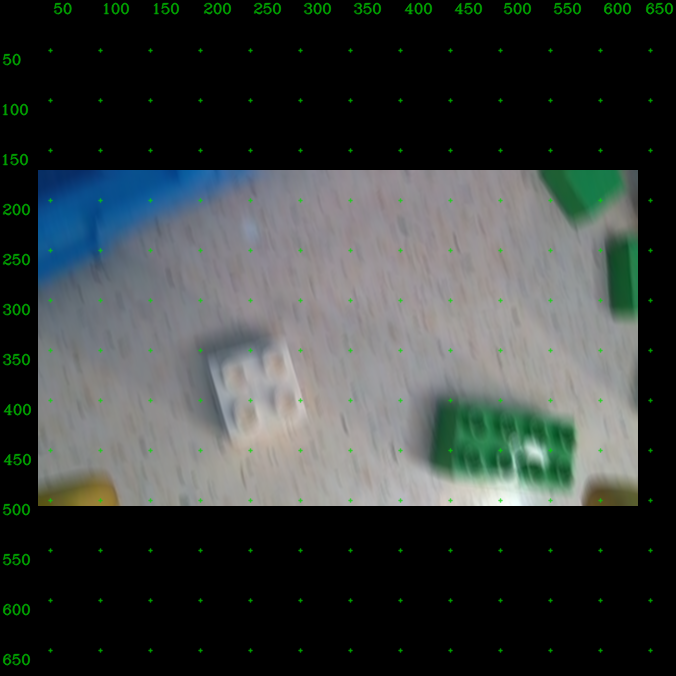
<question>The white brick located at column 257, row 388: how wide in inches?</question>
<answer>around 1.2 in</answer>
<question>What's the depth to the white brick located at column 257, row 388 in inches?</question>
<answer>around 8.6 in</answer>
